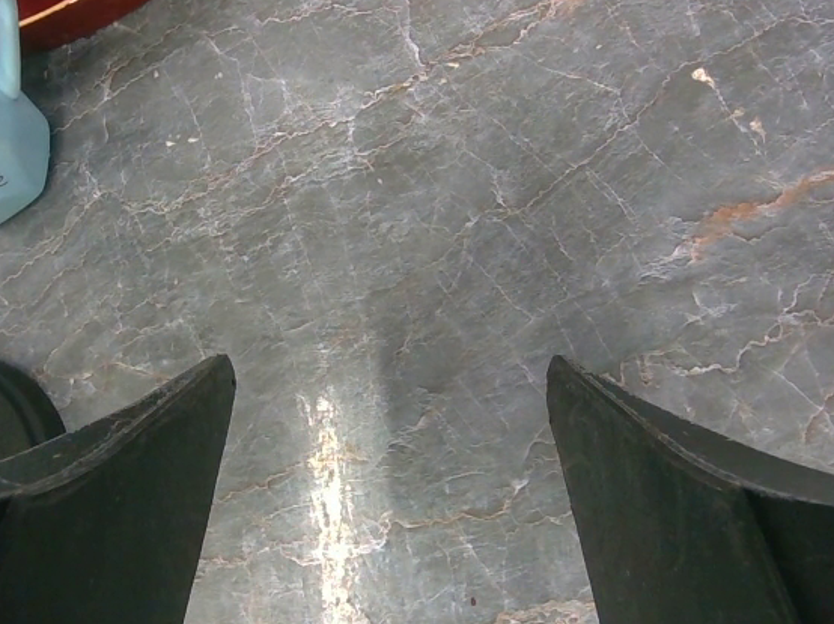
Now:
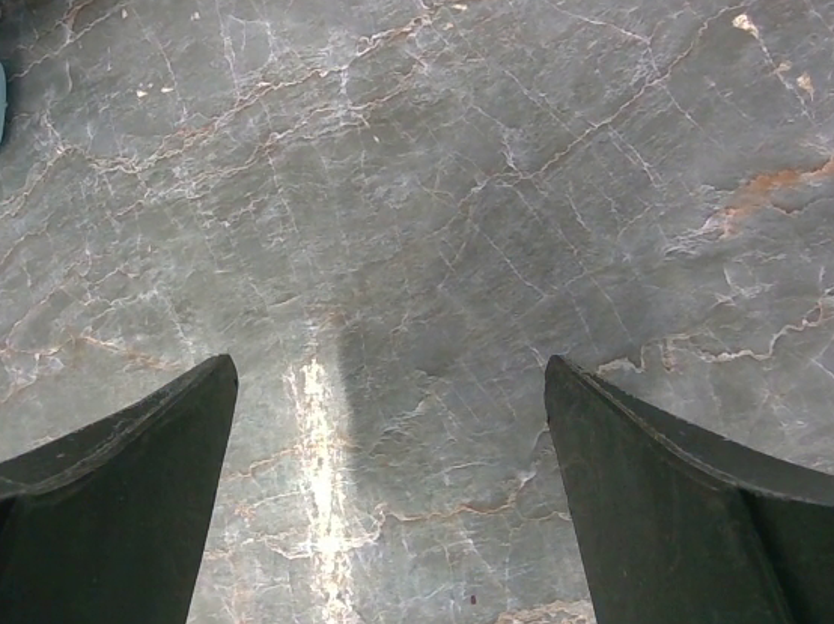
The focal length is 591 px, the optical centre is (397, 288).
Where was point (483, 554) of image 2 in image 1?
[482, 557]
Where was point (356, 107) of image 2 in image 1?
[361, 153]
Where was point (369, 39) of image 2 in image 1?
[373, 94]
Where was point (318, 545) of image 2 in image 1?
[329, 552]
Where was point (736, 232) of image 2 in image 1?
[702, 258]
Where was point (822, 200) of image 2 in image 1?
[777, 229]
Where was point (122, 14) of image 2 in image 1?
[154, 74]
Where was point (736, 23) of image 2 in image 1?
[695, 76]
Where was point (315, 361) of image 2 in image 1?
[326, 381]
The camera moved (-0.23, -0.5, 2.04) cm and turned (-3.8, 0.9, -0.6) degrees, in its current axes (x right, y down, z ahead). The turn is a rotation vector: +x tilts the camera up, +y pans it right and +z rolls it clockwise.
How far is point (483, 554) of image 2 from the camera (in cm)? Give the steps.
Same point in image 1: (482, 557)
Lens distortion: small
Without the rotation = (482, 557) rotated by (3.8, -0.9, 0.6) degrees = (468, 511)
Shift in y = 511 - 554 = -43 px
Pixels from centre = 511 - 288 = 223 px
Depth = (focal length · move down - pixels from centre · move ahead) / shift = (591 · (-0.5) - 223 · 2.04) / (-43) = (-295.5 - 454.92) / (-43) = -750.42 / (-43) = 17.5 cm
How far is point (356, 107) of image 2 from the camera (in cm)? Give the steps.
Same point in image 1: (361, 153)
Lens distortion: small
Without the rotation = (361, 153) rotated by (3.8, -0.9, 0.6) degrees = (353, 110)
Shift in x = 353 - 356 = -3 px, too small to triangulate
Depth by eye ≈ 19.7 cm
